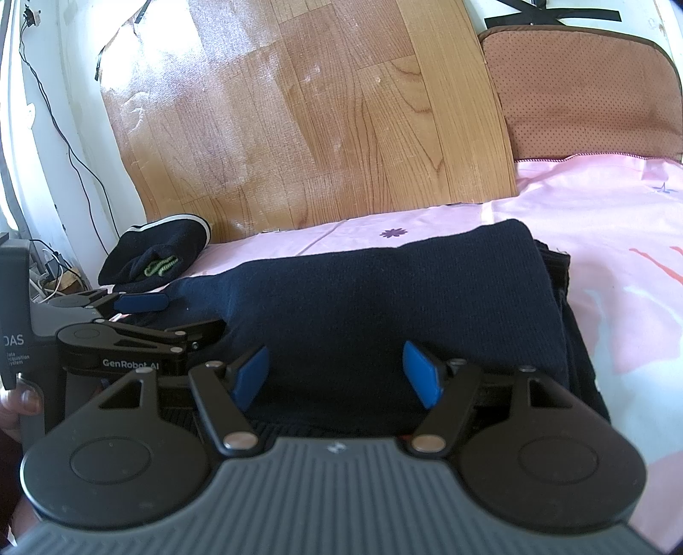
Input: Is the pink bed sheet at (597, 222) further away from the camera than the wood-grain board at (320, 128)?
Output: no
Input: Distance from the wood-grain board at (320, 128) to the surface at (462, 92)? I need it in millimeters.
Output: ~196 millimeters
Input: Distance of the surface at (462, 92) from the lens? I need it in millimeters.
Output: ~290 millimeters
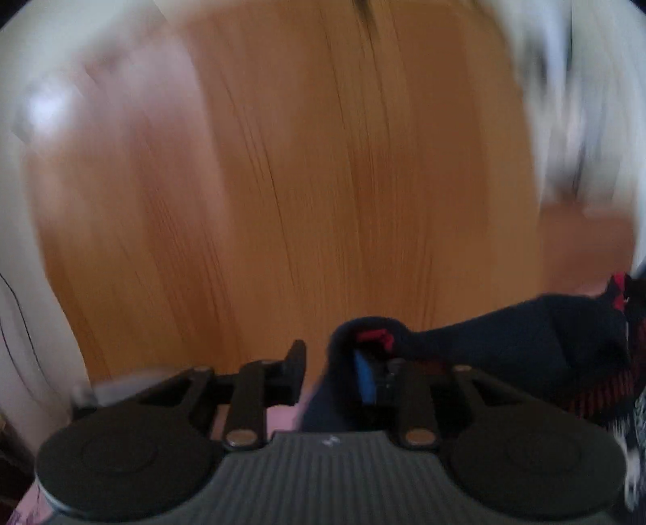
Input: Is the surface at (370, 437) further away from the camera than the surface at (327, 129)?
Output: no
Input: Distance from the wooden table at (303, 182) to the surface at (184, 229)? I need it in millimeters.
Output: ~164 millimeters
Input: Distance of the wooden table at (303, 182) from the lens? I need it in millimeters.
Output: ~336 millimeters
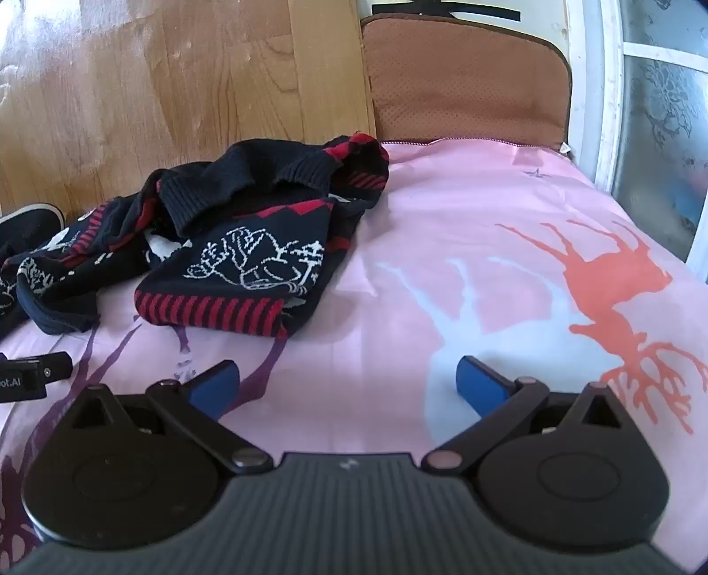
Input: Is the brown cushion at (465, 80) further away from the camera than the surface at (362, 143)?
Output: yes
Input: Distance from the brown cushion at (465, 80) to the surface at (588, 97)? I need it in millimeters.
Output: ~219 millimeters
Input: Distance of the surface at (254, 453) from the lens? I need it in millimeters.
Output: ~59 millimeters
